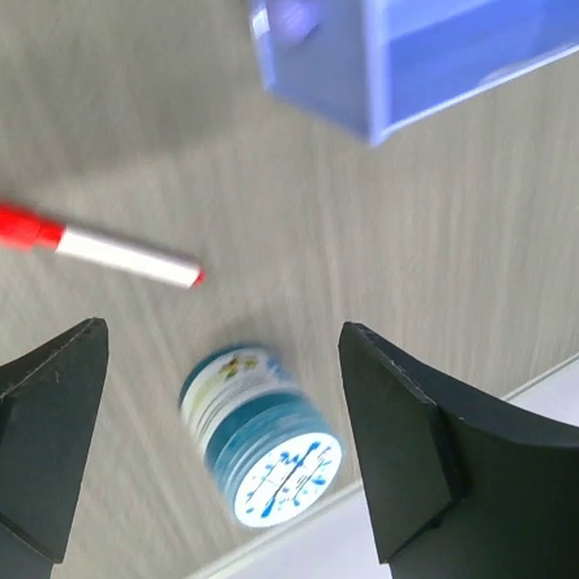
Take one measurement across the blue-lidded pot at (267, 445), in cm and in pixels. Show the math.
Physical size ≈ 5.9 cm
Edge pixels: (208, 467), (306, 397)
Size in the image = sqrt((306 - 208)^2 + (467 - 397)^2) = 120 px
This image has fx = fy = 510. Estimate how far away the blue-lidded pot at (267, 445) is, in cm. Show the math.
Depth = focal length * physical size / size in the image = 510 * 5.9 / 120 = 25.1 cm
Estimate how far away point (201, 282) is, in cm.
25.8
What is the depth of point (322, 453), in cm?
24.9
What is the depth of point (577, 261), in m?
0.40
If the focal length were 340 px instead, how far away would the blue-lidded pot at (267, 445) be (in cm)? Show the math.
Depth = focal length * physical size / size in the image = 340 * 5.9 / 120 = 16.7 cm
